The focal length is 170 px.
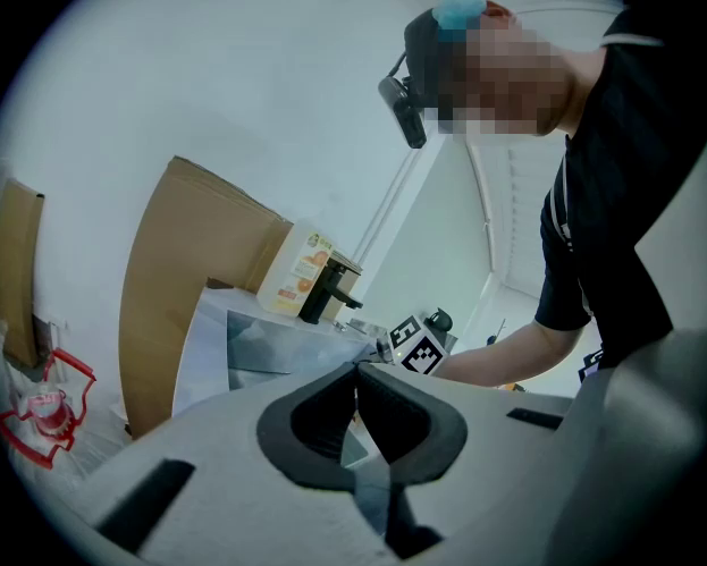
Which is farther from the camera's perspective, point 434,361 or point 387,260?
point 387,260

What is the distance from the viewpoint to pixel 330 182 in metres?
0.46

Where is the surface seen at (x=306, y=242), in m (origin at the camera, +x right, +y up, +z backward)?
(-0.095, 0.084, -0.337)

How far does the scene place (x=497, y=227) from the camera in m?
2.16

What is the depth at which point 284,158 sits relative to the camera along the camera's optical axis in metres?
0.36

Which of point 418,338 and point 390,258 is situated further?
point 390,258

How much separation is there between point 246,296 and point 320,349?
0.22 metres

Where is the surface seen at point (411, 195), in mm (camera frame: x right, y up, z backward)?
(240, 362, -639)

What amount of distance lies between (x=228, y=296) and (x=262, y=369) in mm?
179

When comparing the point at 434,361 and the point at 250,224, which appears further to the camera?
the point at 250,224

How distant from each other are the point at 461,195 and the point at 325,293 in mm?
1754

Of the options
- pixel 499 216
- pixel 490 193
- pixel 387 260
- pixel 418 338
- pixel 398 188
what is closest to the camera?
pixel 418 338

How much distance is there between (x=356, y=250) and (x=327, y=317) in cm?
25.4

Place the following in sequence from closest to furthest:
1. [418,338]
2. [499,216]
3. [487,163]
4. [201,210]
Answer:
[418,338] → [201,210] → [487,163] → [499,216]

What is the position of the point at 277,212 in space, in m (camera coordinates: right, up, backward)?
(-0.195, 0.180, -0.397)

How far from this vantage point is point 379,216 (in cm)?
60.0

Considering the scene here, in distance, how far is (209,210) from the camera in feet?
0.96

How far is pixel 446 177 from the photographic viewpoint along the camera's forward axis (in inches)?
46.48

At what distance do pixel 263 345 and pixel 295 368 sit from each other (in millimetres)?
116

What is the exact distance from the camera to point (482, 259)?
2488mm

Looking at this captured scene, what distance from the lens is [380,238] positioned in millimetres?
616

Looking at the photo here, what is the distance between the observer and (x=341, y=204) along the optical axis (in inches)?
19.84

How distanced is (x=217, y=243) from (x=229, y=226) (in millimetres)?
49
